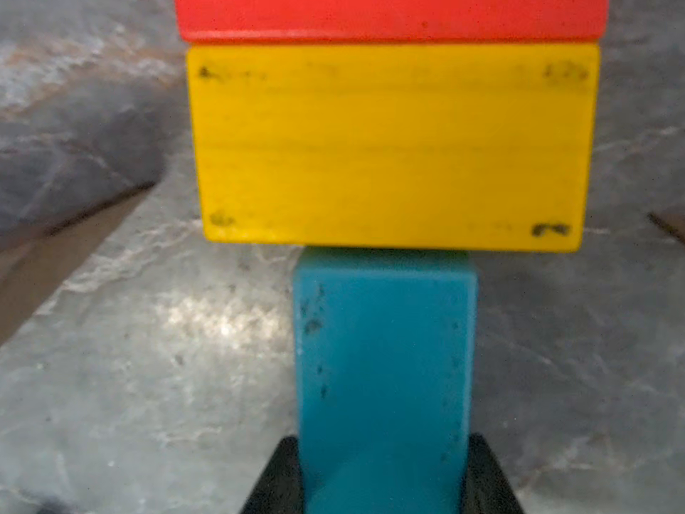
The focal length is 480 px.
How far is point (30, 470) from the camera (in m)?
0.11
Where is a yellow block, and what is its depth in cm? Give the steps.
Position in the image: (391, 144)
Opposite edges: (194, 149), (591, 147)
Size in pixels = √((591 − 194)² + (149 − 147)²) = 397 px
Real size ≈ 5.8 cm
Distance = focal length × real size ÷ size in pixels = 480 × 5.8 ÷ 397 = 7.0 cm
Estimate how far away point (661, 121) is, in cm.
8.1
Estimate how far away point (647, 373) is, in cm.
9.2
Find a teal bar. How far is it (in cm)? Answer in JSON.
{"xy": [382, 344], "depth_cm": 7.5}
